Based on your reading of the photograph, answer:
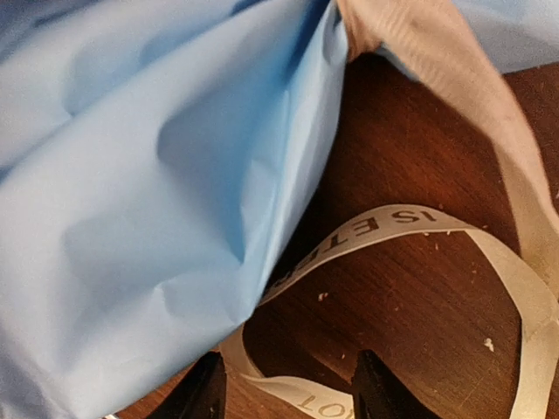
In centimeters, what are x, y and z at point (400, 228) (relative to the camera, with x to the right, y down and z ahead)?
(3.5, 0.6, 8.4)

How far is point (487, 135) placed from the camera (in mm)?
83

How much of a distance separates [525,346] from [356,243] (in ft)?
0.323

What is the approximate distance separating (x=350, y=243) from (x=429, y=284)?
37mm

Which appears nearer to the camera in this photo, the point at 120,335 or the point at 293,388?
the point at 120,335

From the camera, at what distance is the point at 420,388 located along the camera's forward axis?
101mm

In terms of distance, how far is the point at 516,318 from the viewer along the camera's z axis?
0.090 m

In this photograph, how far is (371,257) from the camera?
0.314 feet

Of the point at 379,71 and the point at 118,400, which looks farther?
the point at 379,71

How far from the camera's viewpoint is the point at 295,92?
1.91 inches

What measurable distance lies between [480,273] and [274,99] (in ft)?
0.311

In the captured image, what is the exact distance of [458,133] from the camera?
0.278ft

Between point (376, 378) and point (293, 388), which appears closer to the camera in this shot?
point (376, 378)

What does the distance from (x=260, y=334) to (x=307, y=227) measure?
4.6 centimetres

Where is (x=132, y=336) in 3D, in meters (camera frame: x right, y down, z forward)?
(-0.034, 0.029, 0.056)

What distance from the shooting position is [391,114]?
88mm

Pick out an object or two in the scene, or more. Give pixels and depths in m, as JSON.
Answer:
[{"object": "pale blue paper", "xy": [131, 218], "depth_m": 0.046}, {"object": "table", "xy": [410, 297], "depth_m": 0.096}]

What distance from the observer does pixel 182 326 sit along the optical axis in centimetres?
5.8
